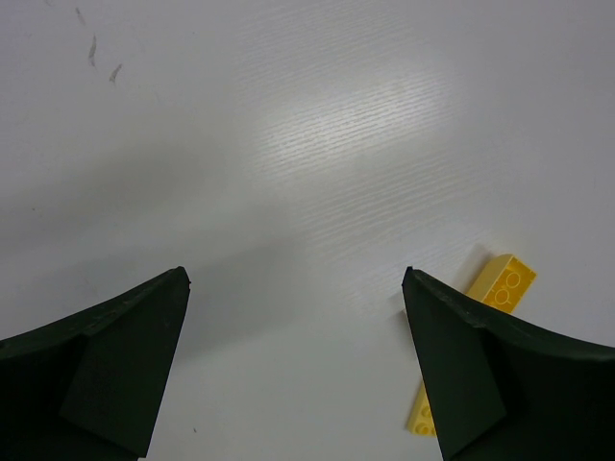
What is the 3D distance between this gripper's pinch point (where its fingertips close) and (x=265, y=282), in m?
0.13

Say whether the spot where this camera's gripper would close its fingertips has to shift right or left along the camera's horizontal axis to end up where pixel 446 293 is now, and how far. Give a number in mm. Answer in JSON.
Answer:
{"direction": "right", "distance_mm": 47}

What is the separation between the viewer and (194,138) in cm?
25.2

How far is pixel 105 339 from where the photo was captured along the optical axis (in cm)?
9.0

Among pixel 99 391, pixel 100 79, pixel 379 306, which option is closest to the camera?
pixel 99 391

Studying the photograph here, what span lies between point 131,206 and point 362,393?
23.1 centimetres

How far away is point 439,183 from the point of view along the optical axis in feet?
0.96

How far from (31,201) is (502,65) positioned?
34.8cm

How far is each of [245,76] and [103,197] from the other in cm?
12.4

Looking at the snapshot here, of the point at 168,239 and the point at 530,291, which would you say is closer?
the point at 168,239

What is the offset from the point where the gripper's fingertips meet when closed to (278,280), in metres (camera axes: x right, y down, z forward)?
(-0.018, 0.019, 0.131)

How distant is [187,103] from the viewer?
24.7 cm

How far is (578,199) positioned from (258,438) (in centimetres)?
33.7

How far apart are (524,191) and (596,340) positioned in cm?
17.2

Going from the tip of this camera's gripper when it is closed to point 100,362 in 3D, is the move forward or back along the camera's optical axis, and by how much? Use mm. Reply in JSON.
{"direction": "back", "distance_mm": 61}

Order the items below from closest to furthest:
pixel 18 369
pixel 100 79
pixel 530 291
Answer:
pixel 18 369
pixel 100 79
pixel 530 291

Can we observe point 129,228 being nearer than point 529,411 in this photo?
No

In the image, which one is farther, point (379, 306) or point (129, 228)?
point (379, 306)

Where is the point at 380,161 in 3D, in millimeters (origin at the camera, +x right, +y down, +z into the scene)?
(51, -52, 281)

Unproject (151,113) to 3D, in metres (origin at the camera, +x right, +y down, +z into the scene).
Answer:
(-0.104, -0.076, 0.244)

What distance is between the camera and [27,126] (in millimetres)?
231

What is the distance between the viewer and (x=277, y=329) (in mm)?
286

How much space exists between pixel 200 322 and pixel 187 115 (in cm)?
14.5

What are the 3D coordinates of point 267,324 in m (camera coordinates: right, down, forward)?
(-0.033, 0.070, 0.284)

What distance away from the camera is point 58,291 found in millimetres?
250

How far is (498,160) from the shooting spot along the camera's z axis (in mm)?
302

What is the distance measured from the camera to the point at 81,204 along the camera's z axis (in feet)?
0.80
